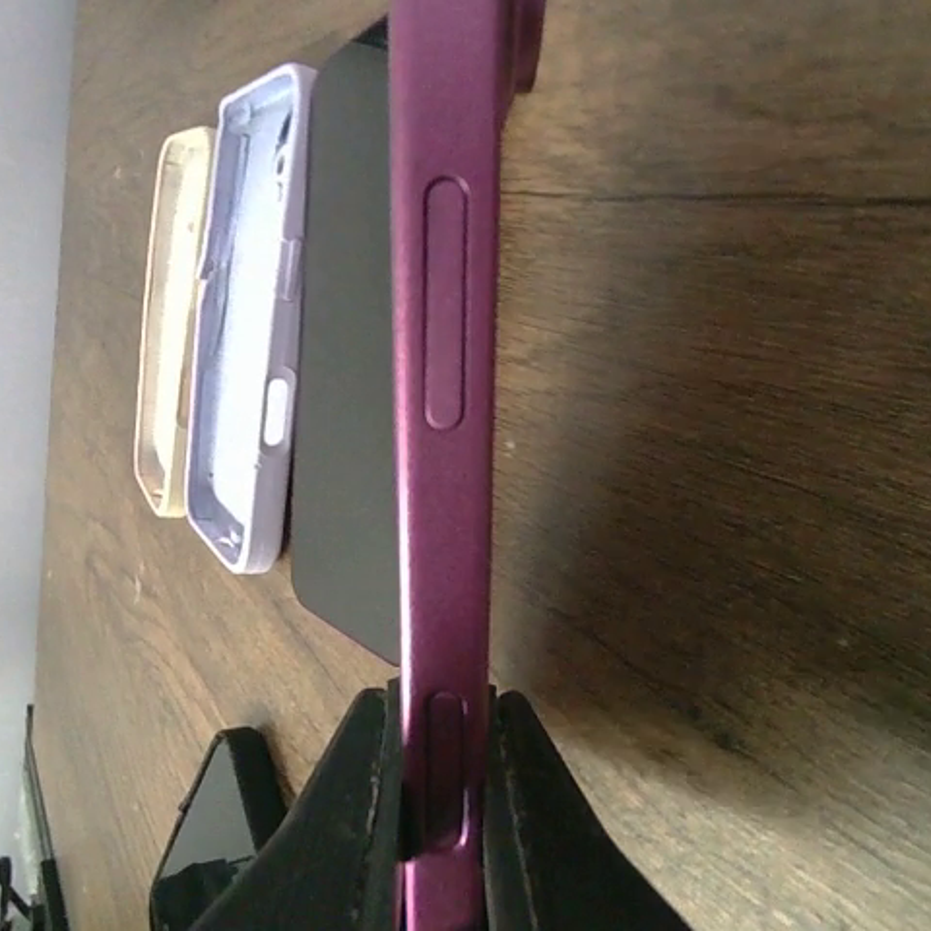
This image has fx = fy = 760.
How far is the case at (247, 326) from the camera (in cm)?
23.6
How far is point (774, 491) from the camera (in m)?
0.103
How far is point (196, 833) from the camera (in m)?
0.271
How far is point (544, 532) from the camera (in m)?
0.141
